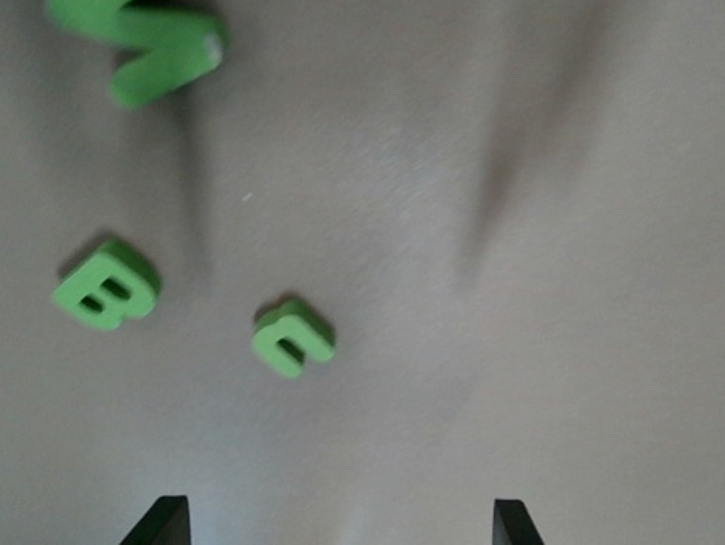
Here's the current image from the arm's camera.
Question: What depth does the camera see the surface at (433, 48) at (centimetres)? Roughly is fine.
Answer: About 15 cm.

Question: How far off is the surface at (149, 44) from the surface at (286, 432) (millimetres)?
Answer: About 154 mm.

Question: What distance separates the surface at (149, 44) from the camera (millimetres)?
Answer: About 143 mm.

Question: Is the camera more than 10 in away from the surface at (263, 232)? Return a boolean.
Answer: False

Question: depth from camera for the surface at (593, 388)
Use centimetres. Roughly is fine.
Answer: About 22 cm.

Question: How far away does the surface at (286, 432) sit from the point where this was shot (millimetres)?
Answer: About 241 mm.

